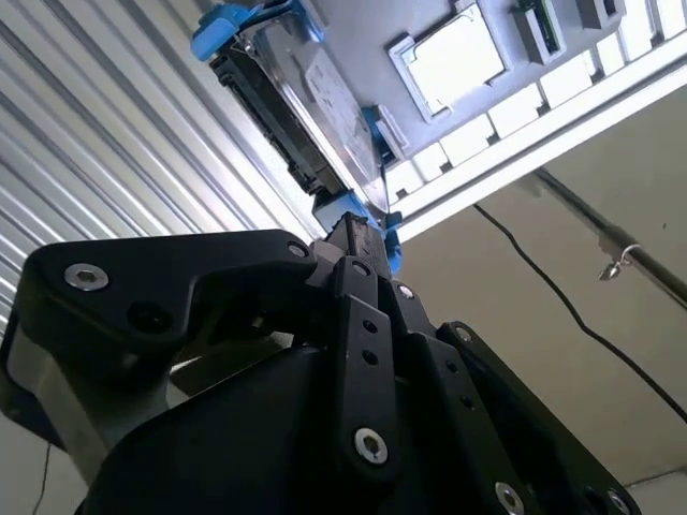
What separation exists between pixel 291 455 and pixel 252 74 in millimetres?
131

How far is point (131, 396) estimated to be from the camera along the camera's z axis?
0.227ft

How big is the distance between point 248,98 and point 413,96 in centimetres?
17.0

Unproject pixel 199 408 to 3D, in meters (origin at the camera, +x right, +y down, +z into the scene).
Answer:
(-0.022, 0.024, 0.066)

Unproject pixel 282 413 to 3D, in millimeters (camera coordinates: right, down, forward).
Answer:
(-10, 27, 73)

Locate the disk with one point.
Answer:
(321, 102)

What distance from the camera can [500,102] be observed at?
304 millimetres

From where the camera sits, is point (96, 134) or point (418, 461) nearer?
point (418, 461)

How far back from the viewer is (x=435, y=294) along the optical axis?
1.464 metres

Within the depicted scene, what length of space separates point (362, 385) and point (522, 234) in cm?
137.3

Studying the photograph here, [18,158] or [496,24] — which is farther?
[18,158]

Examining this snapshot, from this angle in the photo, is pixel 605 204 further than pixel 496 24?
Yes

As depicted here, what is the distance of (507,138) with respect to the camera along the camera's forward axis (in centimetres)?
32.6

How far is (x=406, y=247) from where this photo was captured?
4.377 feet

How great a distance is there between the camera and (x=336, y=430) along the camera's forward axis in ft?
0.210

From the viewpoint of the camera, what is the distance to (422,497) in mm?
69

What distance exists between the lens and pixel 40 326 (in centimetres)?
6.7

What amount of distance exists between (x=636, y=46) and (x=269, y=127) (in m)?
0.278
